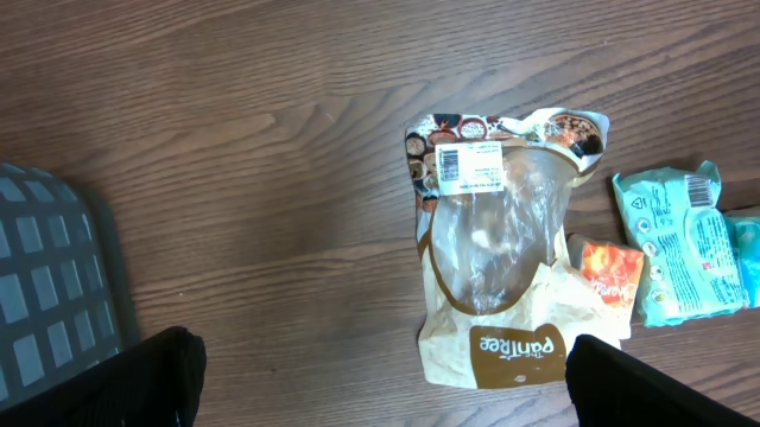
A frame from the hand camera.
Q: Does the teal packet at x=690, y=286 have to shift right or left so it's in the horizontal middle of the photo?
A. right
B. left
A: B
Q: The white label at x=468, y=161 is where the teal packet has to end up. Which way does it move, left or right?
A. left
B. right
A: A
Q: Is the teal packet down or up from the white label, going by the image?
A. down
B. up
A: A
